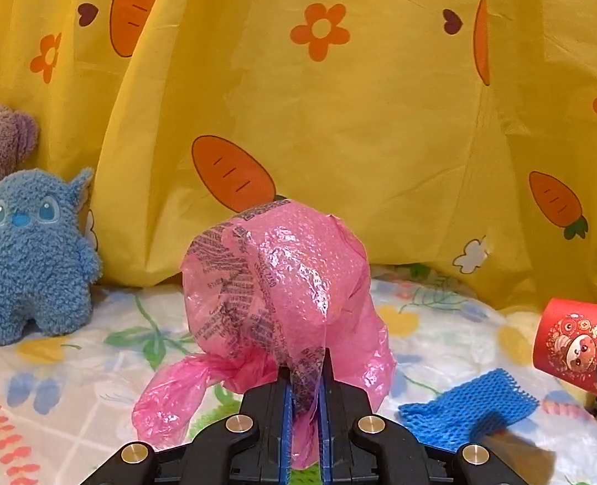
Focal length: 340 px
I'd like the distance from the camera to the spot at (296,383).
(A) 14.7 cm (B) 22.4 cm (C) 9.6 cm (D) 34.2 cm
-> C
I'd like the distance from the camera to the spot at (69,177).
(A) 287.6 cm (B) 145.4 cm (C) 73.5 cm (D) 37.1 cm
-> D
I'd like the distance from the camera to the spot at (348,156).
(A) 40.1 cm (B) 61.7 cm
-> A
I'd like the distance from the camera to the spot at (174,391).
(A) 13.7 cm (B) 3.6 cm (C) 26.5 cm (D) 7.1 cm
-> A
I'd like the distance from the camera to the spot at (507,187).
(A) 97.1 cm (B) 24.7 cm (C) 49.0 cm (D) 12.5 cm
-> C
